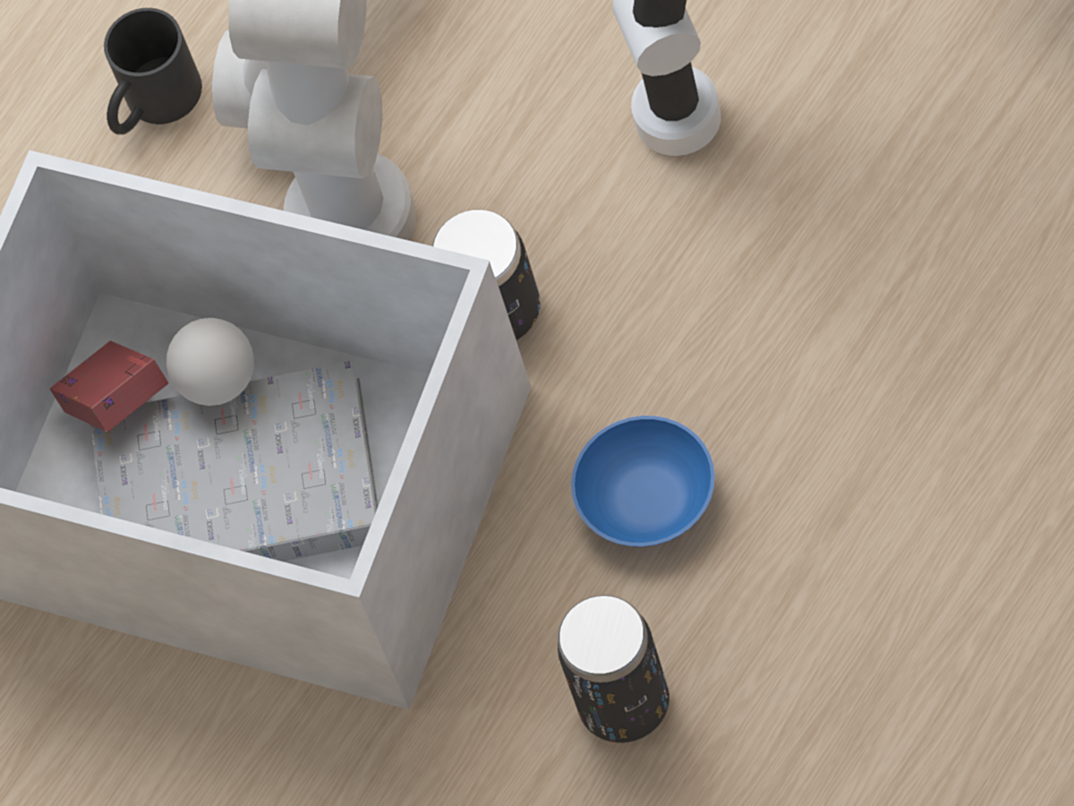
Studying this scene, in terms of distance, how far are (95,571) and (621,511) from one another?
0.43 m

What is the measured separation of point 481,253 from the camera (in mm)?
3607

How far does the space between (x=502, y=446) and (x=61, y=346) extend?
0.39 m

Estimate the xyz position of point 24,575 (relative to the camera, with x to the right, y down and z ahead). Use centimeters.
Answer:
(-41.4, 13.9, 357.8)

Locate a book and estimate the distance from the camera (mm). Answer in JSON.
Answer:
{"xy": [248, 467], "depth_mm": 3633}

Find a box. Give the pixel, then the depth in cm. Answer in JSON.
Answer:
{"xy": [109, 386], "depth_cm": 363.8}

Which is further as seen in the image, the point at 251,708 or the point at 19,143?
the point at 19,143

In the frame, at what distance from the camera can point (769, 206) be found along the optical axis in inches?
146.16

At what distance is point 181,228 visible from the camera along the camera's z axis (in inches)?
141.39

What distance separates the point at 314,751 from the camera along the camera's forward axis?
3.55 metres

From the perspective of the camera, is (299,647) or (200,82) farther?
(200,82)

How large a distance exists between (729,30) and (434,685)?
64.4 cm

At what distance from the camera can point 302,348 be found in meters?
3.71

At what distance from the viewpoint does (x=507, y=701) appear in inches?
139.53

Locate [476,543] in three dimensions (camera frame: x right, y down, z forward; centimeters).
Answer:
(-4.9, 11.4, 361.2)

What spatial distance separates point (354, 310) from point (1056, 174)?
59.6cm

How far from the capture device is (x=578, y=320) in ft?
12.11

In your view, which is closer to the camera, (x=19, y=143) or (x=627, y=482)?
(x=627, y=482)

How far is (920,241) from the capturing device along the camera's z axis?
12.062 feet
